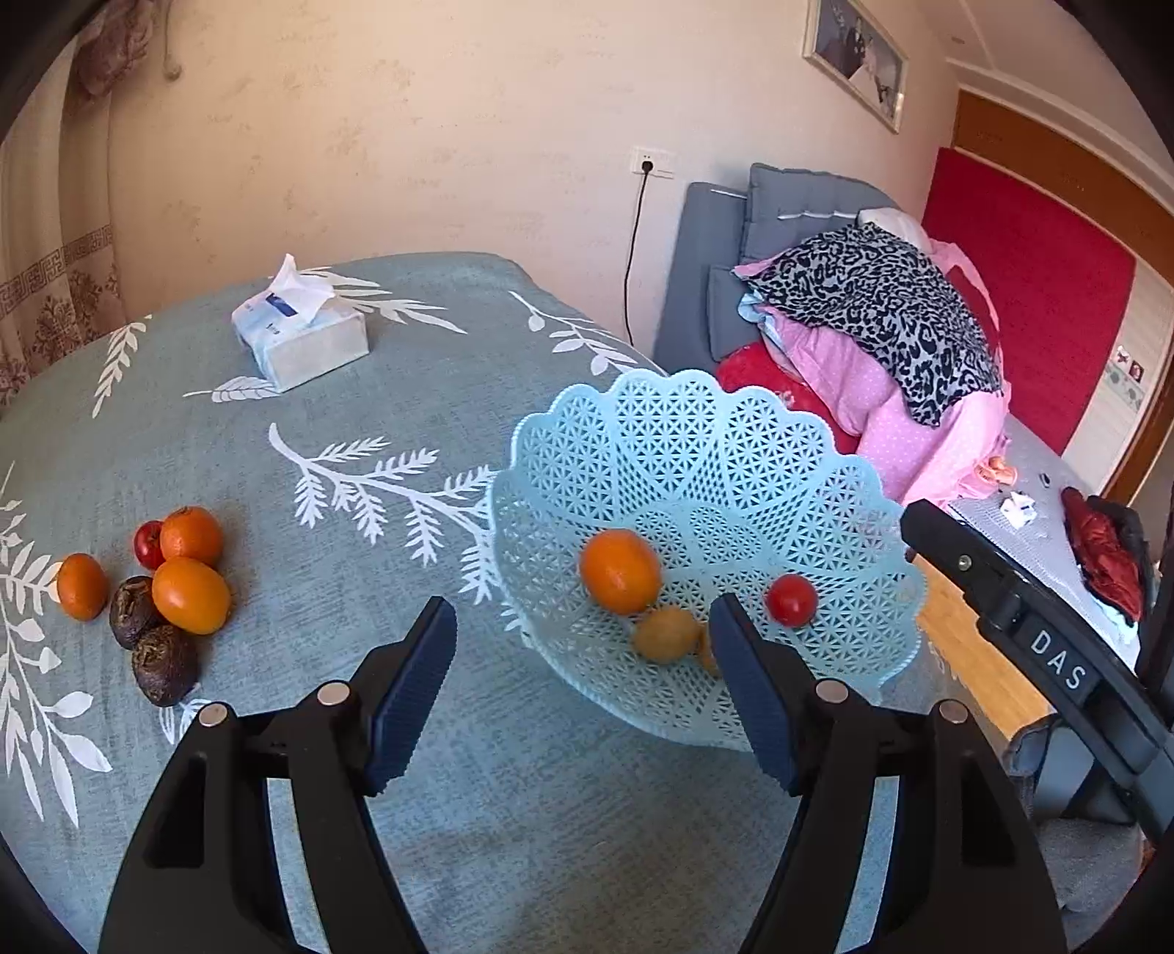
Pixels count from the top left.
- To spot the tissue pack near the end of an edge-to-edge sweep of the photo, should the sweep begin at the left or right edge?
- right
- Relative to the tissue pack, is steering to the right a move away from or toward it?
- away from
- If the oval orange fruit at (617,561) were used as a stand-in for the size of the tissue pack, would that overestimate or underestimate the size of the tissue pack?
- underestimate
- Suppose the oval orange fruit at (617,561) and the tissue pack traded containers that were each made to measure. Which would end up with spare room, the oval orange fruit at (617,561) or the tissue pack?
- the oval orange fruit
